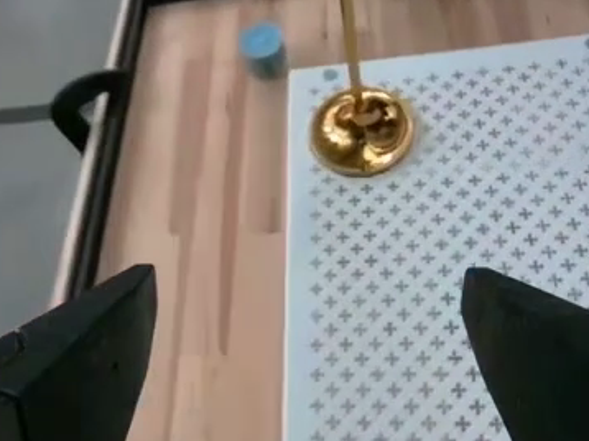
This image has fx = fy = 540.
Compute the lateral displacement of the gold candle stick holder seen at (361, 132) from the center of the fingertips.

right by 0.047m

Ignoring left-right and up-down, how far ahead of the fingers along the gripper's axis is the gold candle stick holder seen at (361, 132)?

about 0.239m

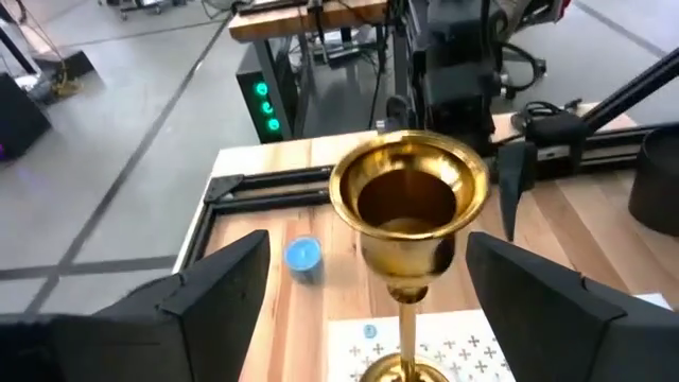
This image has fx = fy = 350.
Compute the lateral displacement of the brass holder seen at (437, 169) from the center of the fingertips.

right by 0.025m

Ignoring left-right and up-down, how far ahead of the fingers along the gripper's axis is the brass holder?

about 0.026m

